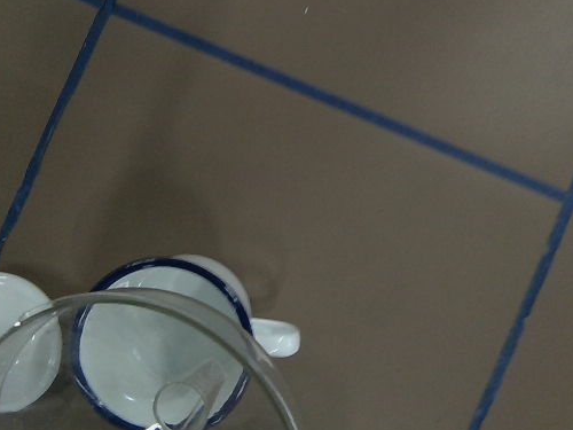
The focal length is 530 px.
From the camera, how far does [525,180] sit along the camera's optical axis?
0.428 meters

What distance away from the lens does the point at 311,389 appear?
42.8 centimetres

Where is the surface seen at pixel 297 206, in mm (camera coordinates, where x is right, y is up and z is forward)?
(9, 6, 426)

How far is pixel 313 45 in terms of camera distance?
42.4 centimetres

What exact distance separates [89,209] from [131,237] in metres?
0.041

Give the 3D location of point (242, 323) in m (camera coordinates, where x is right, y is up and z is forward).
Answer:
(-0.027, -0.066, 0.325)

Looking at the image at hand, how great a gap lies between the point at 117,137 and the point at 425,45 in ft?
0.846

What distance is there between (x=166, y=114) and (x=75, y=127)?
0.075m

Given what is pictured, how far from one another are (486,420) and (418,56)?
11.49 inches

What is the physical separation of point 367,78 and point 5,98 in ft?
0.962

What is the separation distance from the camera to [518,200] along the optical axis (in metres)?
0.428

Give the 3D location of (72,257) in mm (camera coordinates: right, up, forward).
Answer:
(-172, -34, 424)

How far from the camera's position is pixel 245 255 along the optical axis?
1.396 feet

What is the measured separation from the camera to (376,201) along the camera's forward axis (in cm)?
42.7

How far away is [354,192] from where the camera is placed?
42.6 cm

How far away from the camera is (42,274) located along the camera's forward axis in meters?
0.424

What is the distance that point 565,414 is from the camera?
42.9cm

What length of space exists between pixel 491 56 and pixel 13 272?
1.381ft
